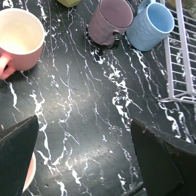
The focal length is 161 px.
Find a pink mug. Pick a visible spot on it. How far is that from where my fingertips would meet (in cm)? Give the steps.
Where the fingertips would meet: at (83, 119), depth: about 14.9 cm
Pink mug: at (17, 34), depth: about 29.8 cm
Ahead = object depth - fingertip depth = 29.8 - 14.9 = 14.9 cm
Right of the fingertips: about -12.6 cm
Down from the fingertips: about -13.9 cm
Distance = sqrt(ahead^2 + right^2 + down^2) = sqrt(14.9^2 + (-12.6)^2 + (-13.9)^2) = 24.0 cm
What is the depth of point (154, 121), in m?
0.433
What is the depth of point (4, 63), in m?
0.249
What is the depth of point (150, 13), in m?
0.434
